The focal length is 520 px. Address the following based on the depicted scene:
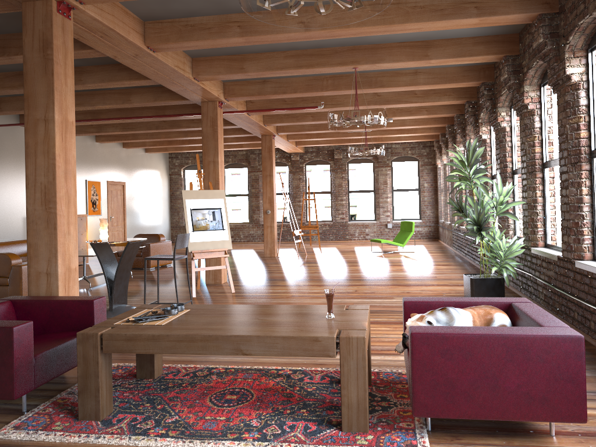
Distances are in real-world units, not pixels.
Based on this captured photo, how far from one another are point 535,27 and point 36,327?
5.40 m

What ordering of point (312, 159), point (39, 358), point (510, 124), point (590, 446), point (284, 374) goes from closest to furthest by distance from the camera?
point (590, 446), point (39, 358), point (284, 374), point (510, 124), point (312, 159)

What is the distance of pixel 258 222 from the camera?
18025 mm

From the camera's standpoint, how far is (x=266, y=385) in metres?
3.64

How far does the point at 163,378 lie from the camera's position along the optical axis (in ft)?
12.7

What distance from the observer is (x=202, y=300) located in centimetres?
717

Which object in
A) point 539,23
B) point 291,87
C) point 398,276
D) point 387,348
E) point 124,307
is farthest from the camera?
point 398,276

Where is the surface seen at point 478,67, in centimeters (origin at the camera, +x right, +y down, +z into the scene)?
(281, -205, 801)

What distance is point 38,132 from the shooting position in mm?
4345

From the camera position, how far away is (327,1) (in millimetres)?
2996

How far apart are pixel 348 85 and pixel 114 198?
8999 mm

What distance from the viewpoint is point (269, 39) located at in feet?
18.7

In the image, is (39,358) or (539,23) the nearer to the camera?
(39,358)

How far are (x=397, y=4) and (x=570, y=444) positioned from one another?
4225 mm

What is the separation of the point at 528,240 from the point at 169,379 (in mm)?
4774

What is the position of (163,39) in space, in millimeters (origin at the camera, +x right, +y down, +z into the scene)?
(-1497, -1782, 5729)

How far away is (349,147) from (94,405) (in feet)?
28.6

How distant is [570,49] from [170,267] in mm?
8878

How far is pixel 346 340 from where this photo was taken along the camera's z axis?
2.87 m

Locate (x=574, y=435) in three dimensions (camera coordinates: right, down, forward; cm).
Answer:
(150, 128, 280)

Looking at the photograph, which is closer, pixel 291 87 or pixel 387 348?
pixel 387 348

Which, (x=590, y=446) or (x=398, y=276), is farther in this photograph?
(x=398, y=276)

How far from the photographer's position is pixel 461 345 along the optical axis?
2686 mm
